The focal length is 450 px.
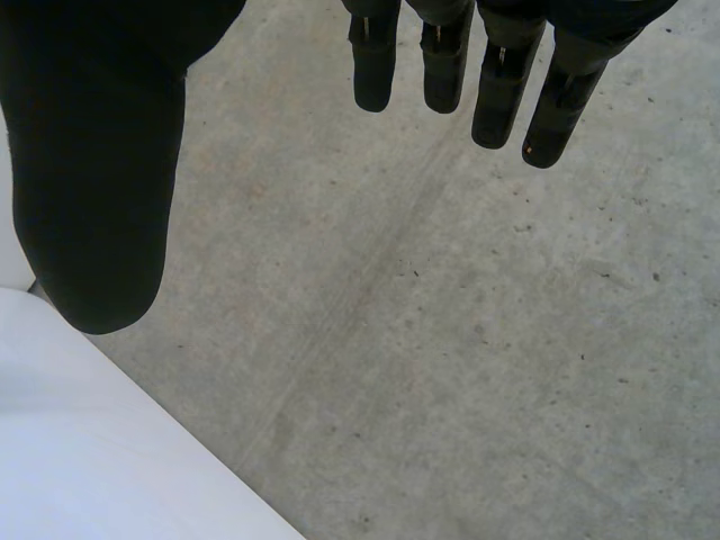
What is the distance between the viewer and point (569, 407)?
0.604m

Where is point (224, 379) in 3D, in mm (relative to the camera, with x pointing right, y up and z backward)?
(-222, -191, -745)

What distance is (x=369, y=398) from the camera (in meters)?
0.677

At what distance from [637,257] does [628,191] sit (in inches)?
3.87

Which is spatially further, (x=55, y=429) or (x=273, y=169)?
(x=273, y=169)

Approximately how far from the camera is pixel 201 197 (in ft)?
2.738

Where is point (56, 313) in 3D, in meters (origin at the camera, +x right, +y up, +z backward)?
(-0.577, -0.091, -0.846)

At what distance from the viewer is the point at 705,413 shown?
562mm

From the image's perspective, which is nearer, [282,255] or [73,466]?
[73,466]

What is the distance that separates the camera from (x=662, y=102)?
2.158 feet

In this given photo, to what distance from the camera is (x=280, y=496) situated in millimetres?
680

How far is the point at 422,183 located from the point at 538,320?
278mm

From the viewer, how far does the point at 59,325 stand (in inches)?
31.92

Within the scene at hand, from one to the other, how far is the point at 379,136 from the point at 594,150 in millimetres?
339

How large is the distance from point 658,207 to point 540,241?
16.7cm

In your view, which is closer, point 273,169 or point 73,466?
point 73,466

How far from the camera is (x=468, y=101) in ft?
2.417

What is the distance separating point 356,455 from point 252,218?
17.07 inches

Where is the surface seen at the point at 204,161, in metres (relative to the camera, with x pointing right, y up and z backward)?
(-0.292, 0.202, -0.851)

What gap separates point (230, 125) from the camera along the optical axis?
85.3cm

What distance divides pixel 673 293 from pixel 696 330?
5.5 cm
